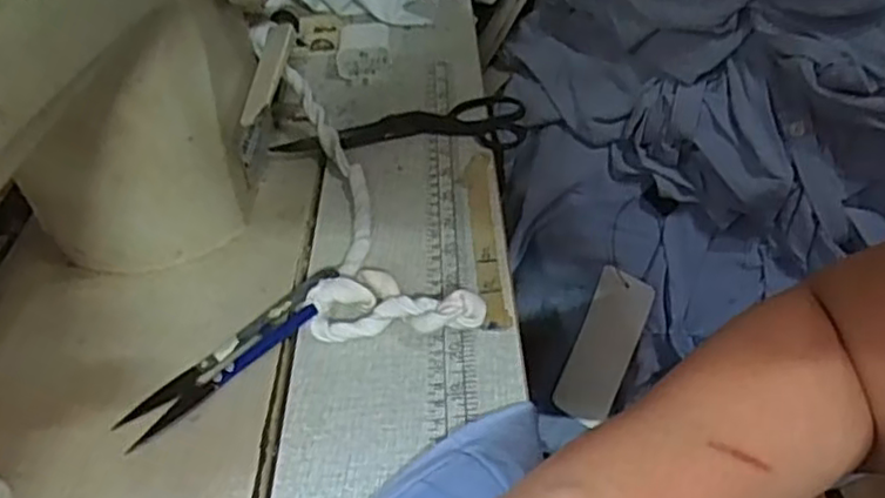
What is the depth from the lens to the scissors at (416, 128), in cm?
53.6
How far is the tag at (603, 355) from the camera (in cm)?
57.6
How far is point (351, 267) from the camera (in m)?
0.420
